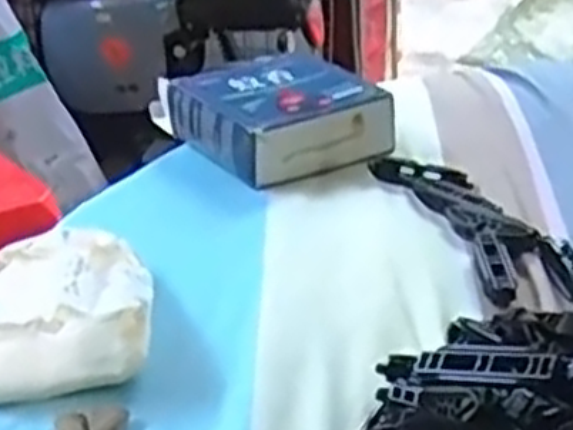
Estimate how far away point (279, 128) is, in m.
0.81
